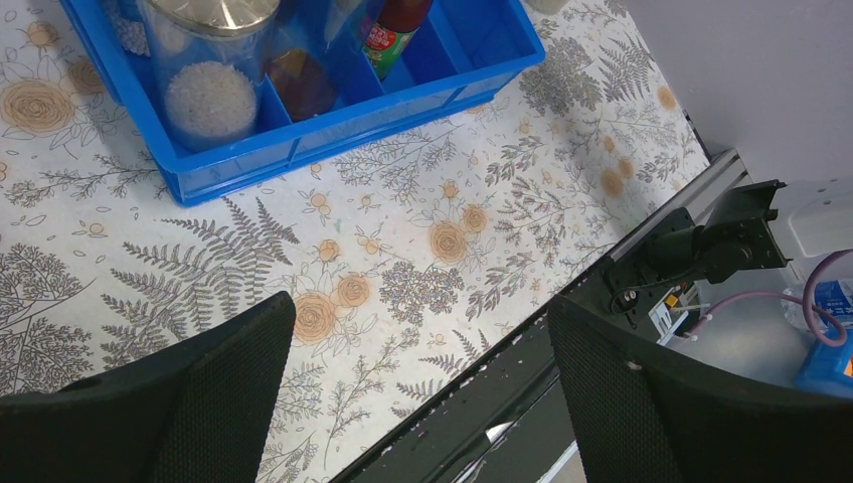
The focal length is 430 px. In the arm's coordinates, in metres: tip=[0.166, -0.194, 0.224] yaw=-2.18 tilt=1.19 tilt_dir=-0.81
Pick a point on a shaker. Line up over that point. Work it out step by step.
Shaker: at (208, 34)
Going straight down, the gripper lands at: (304, 337)
Error right in the picture ≈ -0.084 m
Error up in the picture ≈ 0.132 m
Picture right, in the arm's axes = (cos(yaw), sin(yaw)) = (cos(-2.18), sin(-2.18)) = (-0.572, -0.820)
Picture up, in the arm's axes = (-sin(yaw), cos(yaw)) = (0.820, -0.572)
Move = error right × picture right + error up × picture up = -0.084 × (-0.572, -0.820) + 0.132 × (0.820, -0.572) = (0.156, -0.007) m
Goal = tip + move = (0.166, -0.194) + (0.156, -0.007) = (0.322, -0.201) m
Length of the move = √(0.156² + (-0.007)²) = 0.156 m
Lined up to begin with (within 0.02 m)? 0.156 ≥ 0.02, so no
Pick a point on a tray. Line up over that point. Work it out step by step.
Tray: at (475, 45)
Going straight down, the gripper lands at: (304, 337)
Error right in the picture ≈ 0.147 m
Error up in the picture ≈ 0.304 m
Picture right, in the arm's axes = (cos(yaw), sin(yaw)) = (cos(-2.18), sin(-2.18)) = (-0.572, -0.820)
Picture up, in the arm's axes = (-sin(yaw), cos(yaw)) = (0.820, -0.572)
Move = error right × picture right + error up × picture up = 0.147 × (-0.572, -0.820) + 0.304 × (0.820, -0.572) = (0.165, -0.294) m
Goal = tip + move = (0.166, -0.194) + (0.165, -0.294) = (0.331, -0.488) m
Length of the move = √(0.165² + (-0.294)²) = 0.337 m
Lined up to begin with (within 0.02 m)? 0.337 ≥ 0.02, so no
